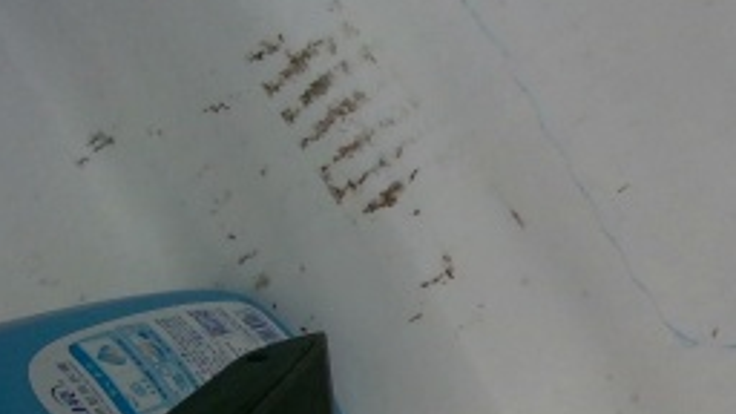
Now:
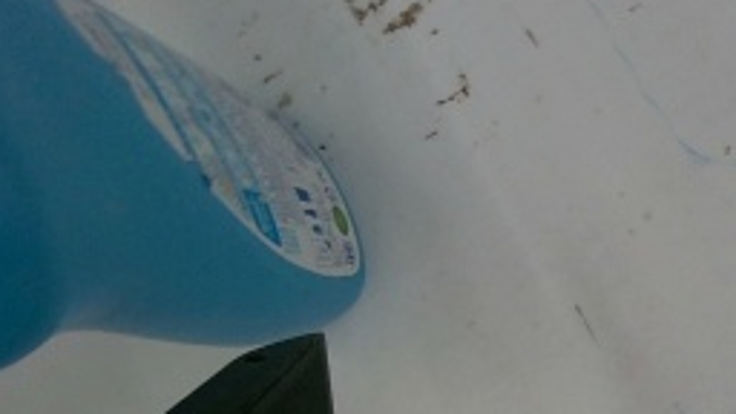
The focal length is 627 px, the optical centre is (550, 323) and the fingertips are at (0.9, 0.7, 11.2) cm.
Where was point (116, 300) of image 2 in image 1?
out of view
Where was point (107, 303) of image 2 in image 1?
out of view
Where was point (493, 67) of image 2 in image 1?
[478, 249]
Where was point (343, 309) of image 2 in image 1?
out of view
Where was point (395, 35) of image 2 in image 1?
[376, 216]
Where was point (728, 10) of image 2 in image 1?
[717, 192]
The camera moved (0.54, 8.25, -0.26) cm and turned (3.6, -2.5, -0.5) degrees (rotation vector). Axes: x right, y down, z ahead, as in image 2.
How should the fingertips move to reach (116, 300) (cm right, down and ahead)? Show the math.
In image 1: out of view, so can't triangulate
Depth: about 12.1 cm
Right of the camera = (x - centre x) * depth / focal length = (116 - 550) * 12.1 / 627 = -8.4 cm
Down from the camera = (y - centre y) * depth / focal length = (300 - 323) * 12.1 / 627 = -0.4 cm
Offset = (right, down, depth) - fingertips = (-8.4, -0.4, 12.1) - (0.9, 0.7, 11.2) = (-9.3, -1.1, 0.9) cm
If I closed now, would that point be between the fingertips? no
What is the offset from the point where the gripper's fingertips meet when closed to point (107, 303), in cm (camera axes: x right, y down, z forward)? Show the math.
In image 1: out of view, so can't triangulate
Depth: about 12.0 cm
Right of the camera = (x - centre x) * depth / focal length = (107 - 550) * 12.0 / 627 = -8.5 cm
Down from the camera = (y - centre y) * depth / focal length = (303 - 323) * 12.0 / 627 = -0.4 cm
Offset = (right, down, depth) - fingertips = (-8.5, -0.4, 12.0) - (0.9, 0.7, 11.2) = (-9.4, -1.1, 0.8) cm
If I closed now, would that point be between the fingertips? no
